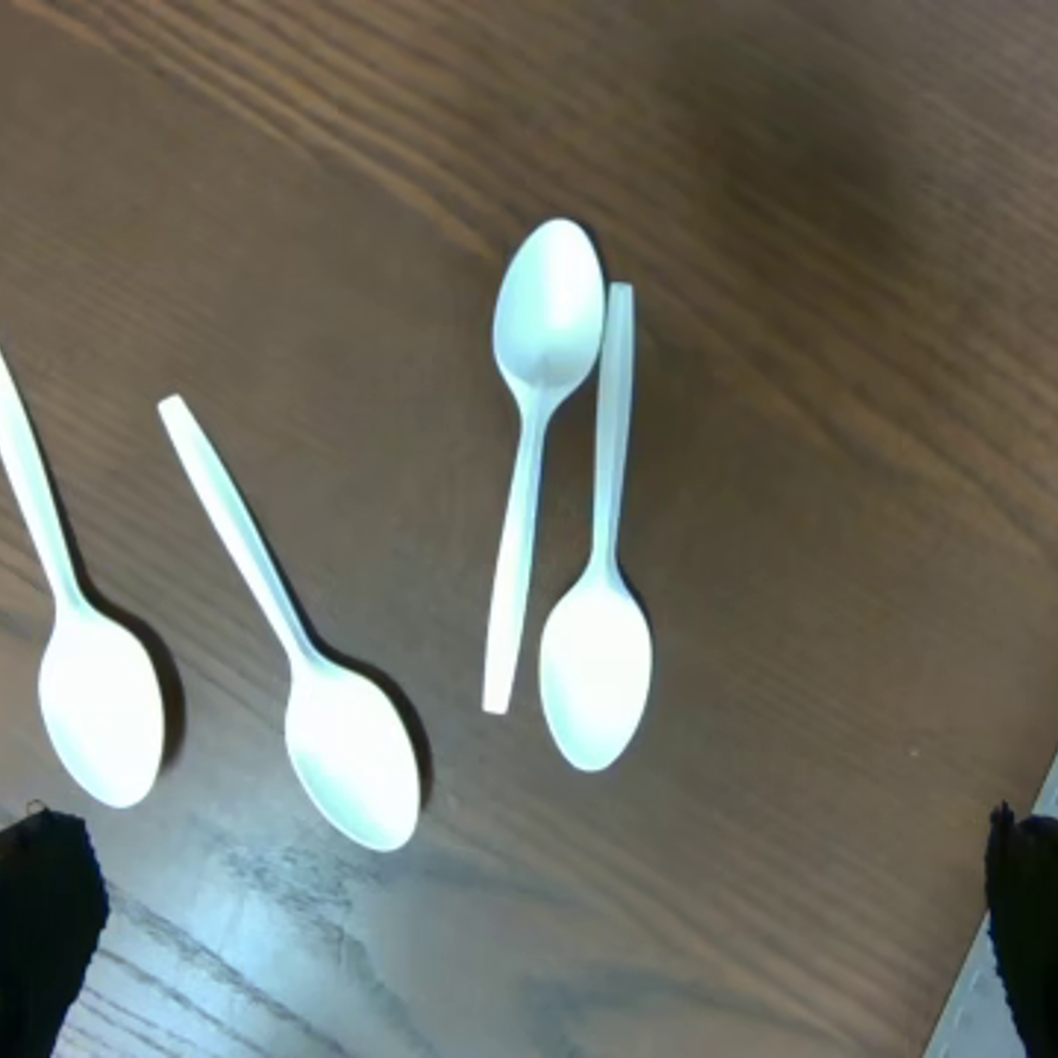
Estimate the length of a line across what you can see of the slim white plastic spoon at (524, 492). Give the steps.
True size ≈ 16.9 cm
Edge pixels: (493, 713), (563, 221)
Apparent size = √((563 − 493)² + (713 − 221)²) = 497 px
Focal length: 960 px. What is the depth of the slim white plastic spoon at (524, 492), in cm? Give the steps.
Depth = focal length × true size / apparent size = 960 × 16.9 / 497 = 32.6 cm
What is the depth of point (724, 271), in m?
0.34
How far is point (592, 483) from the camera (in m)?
0.34
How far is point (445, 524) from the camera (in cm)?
33.0
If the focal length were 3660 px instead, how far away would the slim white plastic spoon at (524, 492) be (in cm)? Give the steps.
Depth = focal length × true size / apparent size = 3660 × 16.9 / 497 = 124.5 cm
